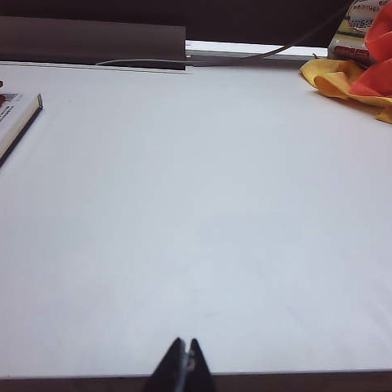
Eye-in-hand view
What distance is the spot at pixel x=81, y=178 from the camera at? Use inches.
14.8
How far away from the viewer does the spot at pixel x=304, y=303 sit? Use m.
0.257
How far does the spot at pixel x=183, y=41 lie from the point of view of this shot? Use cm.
72.1
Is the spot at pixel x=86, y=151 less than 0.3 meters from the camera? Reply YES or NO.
NO
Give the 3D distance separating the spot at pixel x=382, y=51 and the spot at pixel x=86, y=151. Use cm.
47.1
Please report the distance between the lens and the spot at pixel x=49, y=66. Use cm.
64.5
